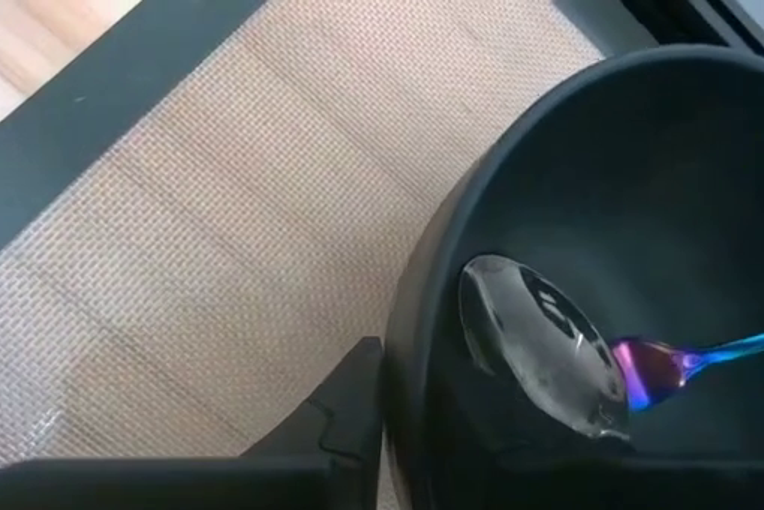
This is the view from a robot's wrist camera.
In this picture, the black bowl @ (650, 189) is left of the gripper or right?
Right.
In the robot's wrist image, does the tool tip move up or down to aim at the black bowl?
Up.
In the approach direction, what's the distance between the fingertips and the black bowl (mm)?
43mm.
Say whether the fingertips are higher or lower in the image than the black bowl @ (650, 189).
Lower.
